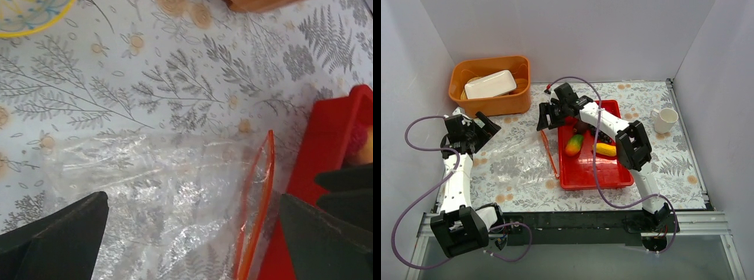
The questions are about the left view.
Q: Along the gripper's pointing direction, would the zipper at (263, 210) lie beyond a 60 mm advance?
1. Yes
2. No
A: 1.
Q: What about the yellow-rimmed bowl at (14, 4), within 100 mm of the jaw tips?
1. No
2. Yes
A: 1.
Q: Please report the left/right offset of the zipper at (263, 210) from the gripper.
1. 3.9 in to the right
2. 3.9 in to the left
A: 1.
